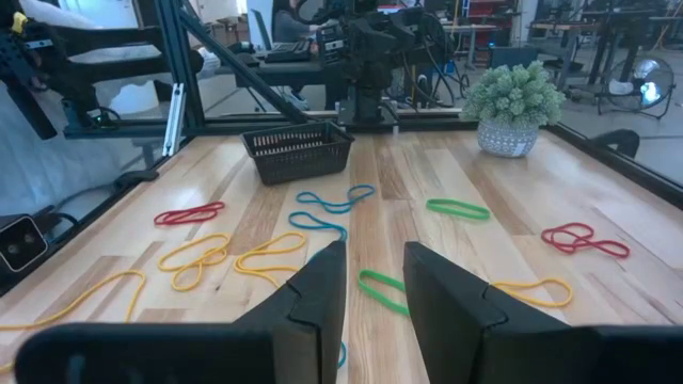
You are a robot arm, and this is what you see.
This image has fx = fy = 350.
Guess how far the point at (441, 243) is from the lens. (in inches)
14.6 in

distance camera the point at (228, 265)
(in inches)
13.7 in

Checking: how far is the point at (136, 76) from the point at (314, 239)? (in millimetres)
623 mm

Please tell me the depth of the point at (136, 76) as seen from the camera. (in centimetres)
73.7 cm

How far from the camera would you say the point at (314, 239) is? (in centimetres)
38.3 cm

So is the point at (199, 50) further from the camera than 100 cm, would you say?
Nope

